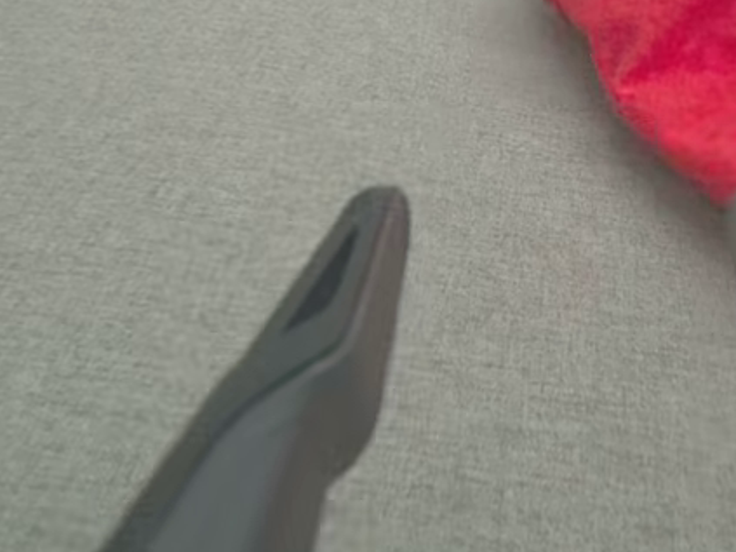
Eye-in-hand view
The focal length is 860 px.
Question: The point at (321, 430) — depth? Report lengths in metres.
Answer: The depth is 0.084 m.

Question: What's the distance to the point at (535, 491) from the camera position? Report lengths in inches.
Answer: The camera is 7.3 in from the point at (535, 491).

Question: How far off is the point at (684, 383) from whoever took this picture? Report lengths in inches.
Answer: Around 8.0 in.

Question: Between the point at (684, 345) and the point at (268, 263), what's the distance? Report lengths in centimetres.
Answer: Looks like 10.7 cm.

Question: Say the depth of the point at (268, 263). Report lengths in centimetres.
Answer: Its depth is about 23.1 cm.

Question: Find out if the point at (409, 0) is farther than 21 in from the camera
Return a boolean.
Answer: false

